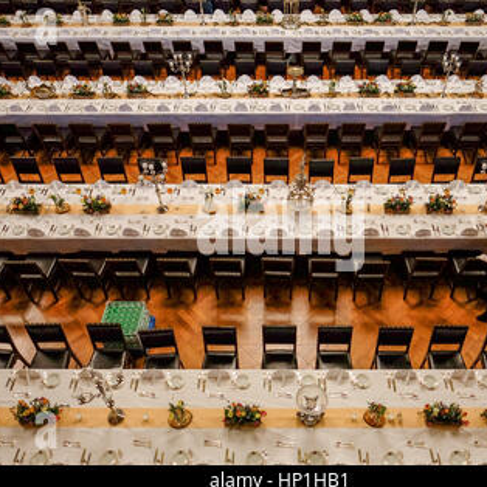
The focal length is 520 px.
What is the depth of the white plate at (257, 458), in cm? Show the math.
Edge pixels: (245, 460), (266, 460)
Actual size: about 18.7 cm
Apparent size = 266 - 245 = 21 px
Distance = focal length * actual size / apparent size = 520 * 18.7 / 21 = 463.0 cm
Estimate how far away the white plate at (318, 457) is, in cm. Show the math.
Edge pixels: (306, 457), (327, 457)
Actual size: about 19.6 cm
Apparent size = 327 - 306 = 21 px
Distance = focal length * actual size / apparent size = 520 * 19.6 / 21 = 485.3 cm
